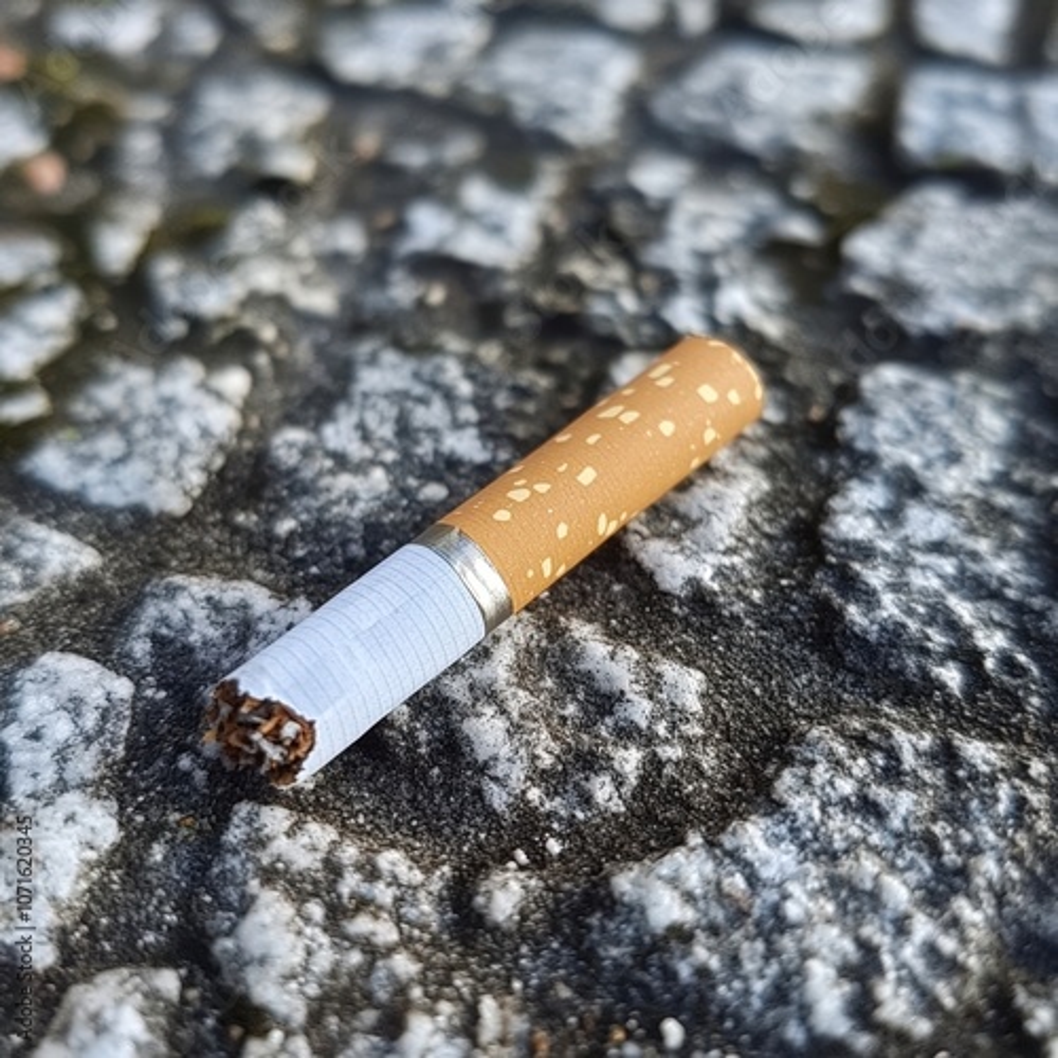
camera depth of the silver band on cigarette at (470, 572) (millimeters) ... 149
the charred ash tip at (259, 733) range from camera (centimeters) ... 14.1
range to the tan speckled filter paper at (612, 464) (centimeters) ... 15.8
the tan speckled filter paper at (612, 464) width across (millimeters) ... 8
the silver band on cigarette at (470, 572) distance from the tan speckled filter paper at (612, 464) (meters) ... 0.015
